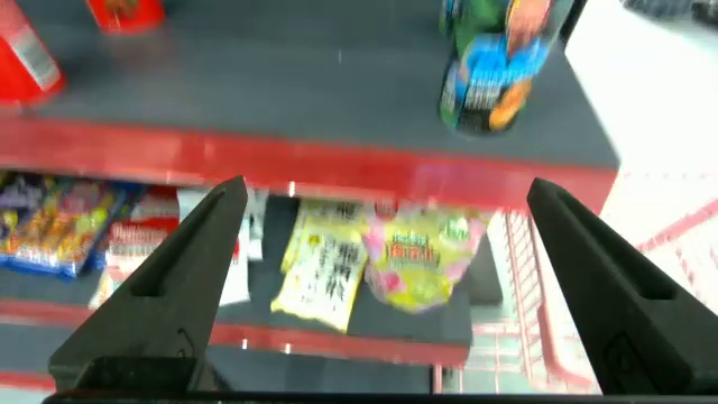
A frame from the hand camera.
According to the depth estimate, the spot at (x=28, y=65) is two hundred seventy-four millimetres from the camera.
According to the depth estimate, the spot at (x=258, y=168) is two hundred eighty-two millimetres from the camera.
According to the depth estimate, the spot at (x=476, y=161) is two hundred seventy millimetres from the camera.
